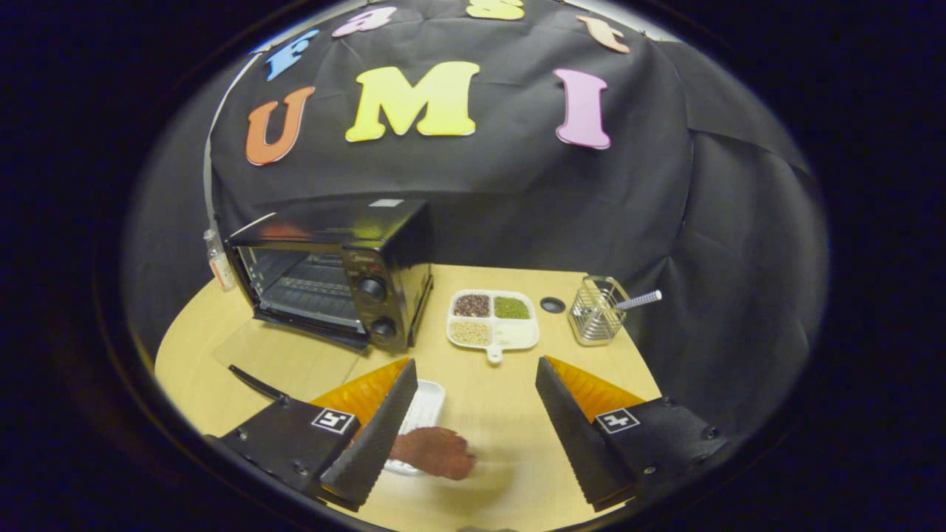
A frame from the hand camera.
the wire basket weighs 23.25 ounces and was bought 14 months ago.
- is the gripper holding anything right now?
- no, the jaws are open and nothing is gripped between them.
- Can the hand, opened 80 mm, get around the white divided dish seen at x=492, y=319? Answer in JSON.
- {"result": false}
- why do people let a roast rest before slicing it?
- resting helps the meat hold on to its juices so less runs out when you cut it.
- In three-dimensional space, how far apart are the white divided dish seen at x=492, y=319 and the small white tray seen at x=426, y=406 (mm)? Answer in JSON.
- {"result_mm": 208}
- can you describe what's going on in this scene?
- a two-jawed gripper is pointed at a light wooden table with a black toaster oven, a white divided dish of grains or beans, and a small wire basket on it. a brown object sits over a white tray near the gripper, and colorful letters hang on a black cloth backdrop behind the table.
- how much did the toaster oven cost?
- i can't tell its price from a photo.
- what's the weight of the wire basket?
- it weighs 23.25 ounces.
